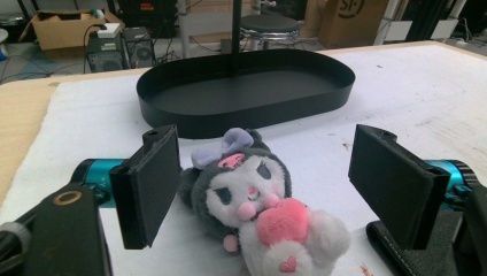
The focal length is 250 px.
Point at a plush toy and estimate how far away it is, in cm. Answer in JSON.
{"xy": [291, 239], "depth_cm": 12.8}
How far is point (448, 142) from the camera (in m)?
0.284
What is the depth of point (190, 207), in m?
0.194
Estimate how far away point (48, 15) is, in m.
1.991
